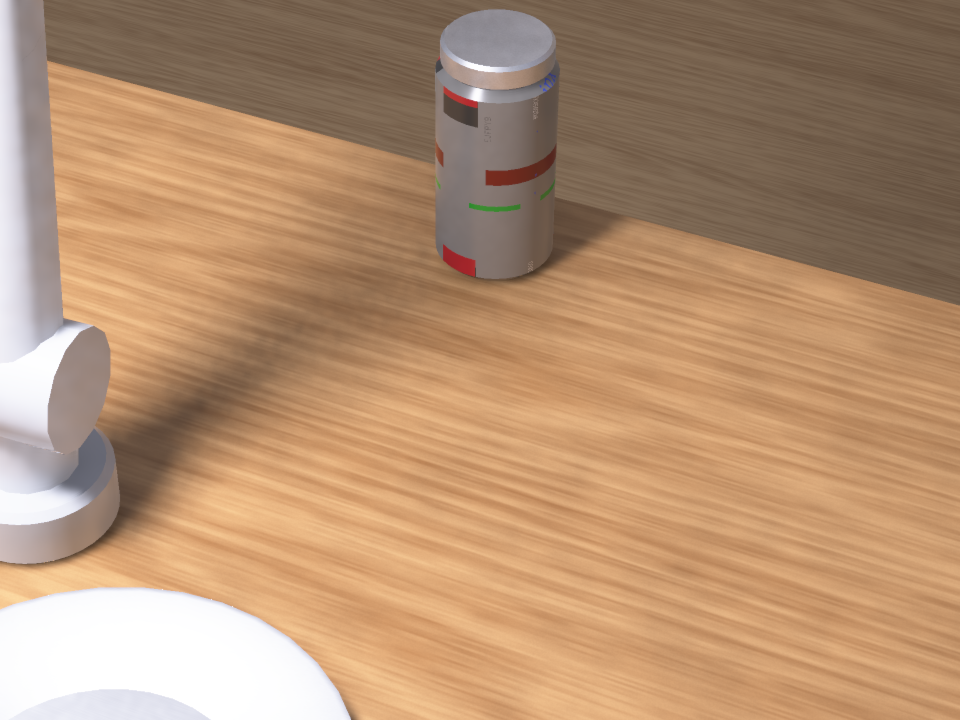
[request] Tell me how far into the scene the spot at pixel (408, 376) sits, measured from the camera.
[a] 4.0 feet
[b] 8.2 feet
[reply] a
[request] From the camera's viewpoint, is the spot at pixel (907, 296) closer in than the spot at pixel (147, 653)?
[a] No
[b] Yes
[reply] a
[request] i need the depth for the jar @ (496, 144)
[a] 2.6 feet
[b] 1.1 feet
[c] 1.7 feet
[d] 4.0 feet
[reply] d
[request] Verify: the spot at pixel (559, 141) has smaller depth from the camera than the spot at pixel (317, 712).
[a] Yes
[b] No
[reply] b
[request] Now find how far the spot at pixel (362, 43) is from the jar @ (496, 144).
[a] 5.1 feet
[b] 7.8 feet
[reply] a
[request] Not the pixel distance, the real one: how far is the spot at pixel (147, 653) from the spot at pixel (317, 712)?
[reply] 0.3 feet
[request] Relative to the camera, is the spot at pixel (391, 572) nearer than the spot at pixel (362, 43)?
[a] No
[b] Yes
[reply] b
